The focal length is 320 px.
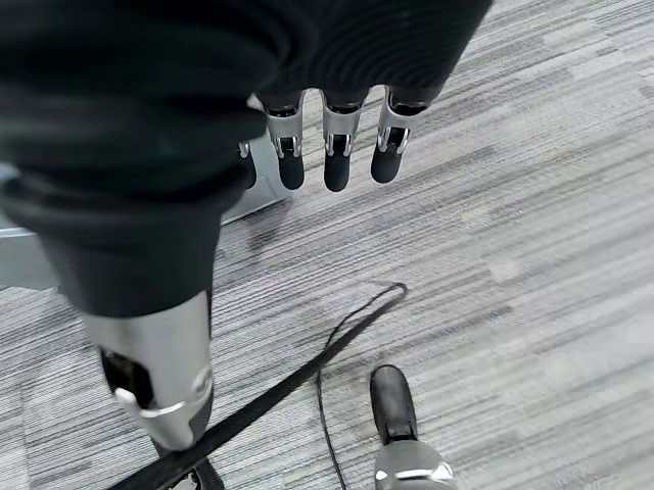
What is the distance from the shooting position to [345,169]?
6.92 inches

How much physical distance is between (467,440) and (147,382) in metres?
0.615

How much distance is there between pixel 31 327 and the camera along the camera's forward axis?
25.27 inches

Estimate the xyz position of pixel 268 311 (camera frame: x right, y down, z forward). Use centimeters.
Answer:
(-8.0, 9.5, 59.0)

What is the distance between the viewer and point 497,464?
0.524 metres

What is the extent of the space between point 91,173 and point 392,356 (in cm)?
57.6

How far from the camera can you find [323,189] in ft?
2.075

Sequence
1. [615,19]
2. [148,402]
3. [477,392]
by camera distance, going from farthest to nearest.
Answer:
[615,19], [477,392], [148,402]

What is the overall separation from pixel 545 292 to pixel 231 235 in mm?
578

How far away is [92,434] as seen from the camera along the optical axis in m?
0.581

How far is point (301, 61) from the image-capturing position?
7.0 centimetres

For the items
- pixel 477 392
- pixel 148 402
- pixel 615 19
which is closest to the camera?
pixel 148 402

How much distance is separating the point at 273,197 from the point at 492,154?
0.422 meters

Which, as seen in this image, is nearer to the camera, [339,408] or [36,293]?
[339,408]

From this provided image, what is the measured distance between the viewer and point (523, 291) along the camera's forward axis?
569 mm

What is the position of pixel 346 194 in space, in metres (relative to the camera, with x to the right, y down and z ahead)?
(0.068, -0.128, 0.626)

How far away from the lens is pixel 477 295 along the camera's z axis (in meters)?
0.573

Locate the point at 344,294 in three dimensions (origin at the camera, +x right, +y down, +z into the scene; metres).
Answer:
(0.060, 0.062, 0.585)

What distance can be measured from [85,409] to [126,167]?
73.0 centimetres

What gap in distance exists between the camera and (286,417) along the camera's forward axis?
1.830 feet

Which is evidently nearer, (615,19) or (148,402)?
(148,402)

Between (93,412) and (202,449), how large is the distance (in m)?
0.668
